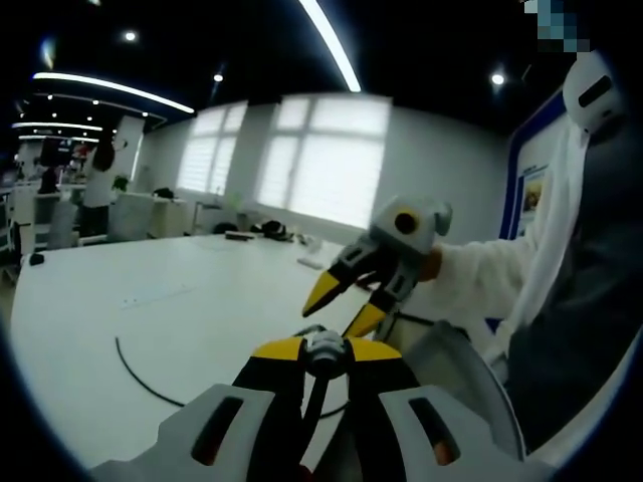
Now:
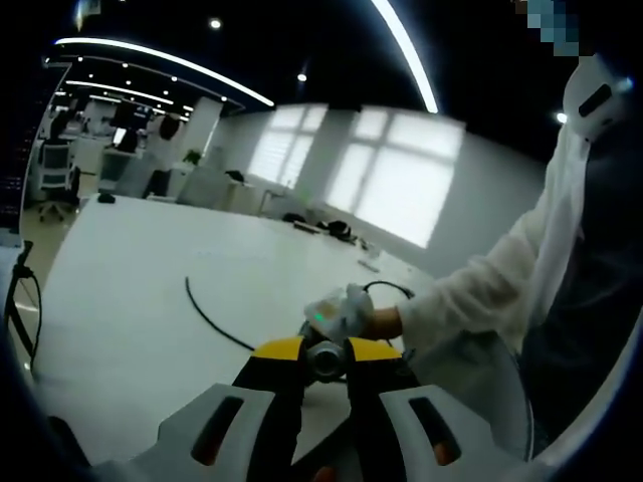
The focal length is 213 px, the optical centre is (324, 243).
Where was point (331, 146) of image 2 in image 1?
[255, 143]
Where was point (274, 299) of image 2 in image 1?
[209, 338]
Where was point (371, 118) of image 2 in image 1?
[292, 108]
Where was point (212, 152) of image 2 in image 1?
[140, 172]
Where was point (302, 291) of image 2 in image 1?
[239, 318]
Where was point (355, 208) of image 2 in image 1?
[287, 202]
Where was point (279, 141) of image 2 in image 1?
[203, 147]
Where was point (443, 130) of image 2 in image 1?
[369, 107]
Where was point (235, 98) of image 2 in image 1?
[156, 112]
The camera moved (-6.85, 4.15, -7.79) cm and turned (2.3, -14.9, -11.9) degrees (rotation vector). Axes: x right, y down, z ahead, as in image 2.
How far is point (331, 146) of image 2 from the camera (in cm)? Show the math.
Same point in image 1: (255, 143)
Lens distortion: too large to triangulate
Depth by eye: about 309.2 cm
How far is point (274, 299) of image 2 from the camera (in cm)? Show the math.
Same point in image 1: (209, 338)
Lens distortion: too large to triangulate
Depth by eye: about 54.8 cm
